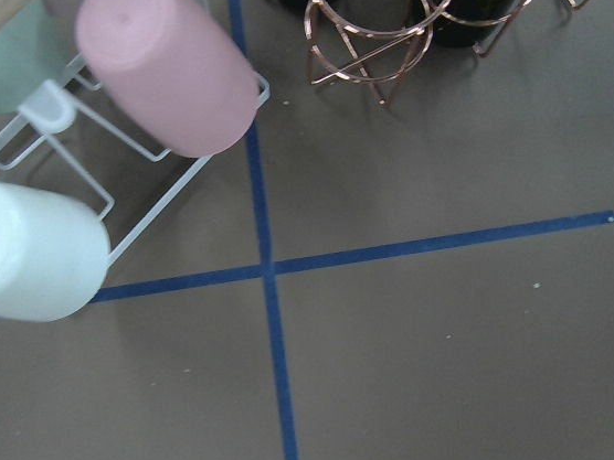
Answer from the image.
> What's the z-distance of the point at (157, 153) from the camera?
approx. 394 millimeters
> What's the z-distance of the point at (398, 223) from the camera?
approx. 391 millimeters
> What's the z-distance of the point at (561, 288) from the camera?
approx. 386 millimeters
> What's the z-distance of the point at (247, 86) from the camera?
approx. 314 millimeters
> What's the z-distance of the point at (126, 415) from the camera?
approx. 365 millimeters
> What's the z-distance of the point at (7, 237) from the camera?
approx. 224 millimeters
